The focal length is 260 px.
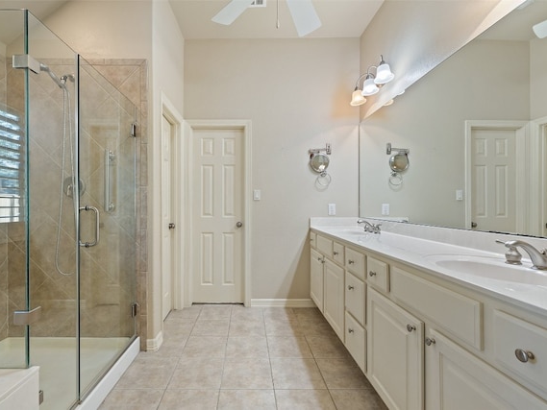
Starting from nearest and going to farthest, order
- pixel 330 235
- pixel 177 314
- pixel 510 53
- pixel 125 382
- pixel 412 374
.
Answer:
pixel 412 374 < pixel 510 53 < pixel 125 382 < pixel 330 235 < pixel 177 314

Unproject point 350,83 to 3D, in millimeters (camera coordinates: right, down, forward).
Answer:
(848, -1351, 2912)

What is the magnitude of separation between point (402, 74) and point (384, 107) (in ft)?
1.05

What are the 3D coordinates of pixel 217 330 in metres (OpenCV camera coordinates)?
(-0.50, 1.12, 2.31)

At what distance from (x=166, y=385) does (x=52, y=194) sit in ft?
4.47

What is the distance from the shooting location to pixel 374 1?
239 cm

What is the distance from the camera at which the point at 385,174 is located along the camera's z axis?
2.46m

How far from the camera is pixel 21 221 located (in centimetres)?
179

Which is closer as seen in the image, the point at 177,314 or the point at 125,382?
the point at 125,382

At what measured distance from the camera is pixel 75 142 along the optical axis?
5.37 feet

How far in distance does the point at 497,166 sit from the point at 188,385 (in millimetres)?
2125

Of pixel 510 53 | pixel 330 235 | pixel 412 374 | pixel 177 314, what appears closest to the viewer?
pixel 412 374

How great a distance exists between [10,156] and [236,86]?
2.03 meters

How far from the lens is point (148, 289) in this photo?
1983mm

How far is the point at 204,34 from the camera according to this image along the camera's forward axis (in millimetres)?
2728

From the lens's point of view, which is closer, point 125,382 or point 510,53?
point 510,53

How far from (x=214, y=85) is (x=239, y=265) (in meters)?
2.00

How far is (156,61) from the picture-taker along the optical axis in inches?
80.8

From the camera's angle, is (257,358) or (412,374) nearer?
(412,374)

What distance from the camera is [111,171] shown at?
187 cm

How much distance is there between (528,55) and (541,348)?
1254 mm

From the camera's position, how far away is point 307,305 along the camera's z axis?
9.39ft

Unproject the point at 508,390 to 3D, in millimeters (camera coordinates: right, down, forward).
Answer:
(613, 486, 700)
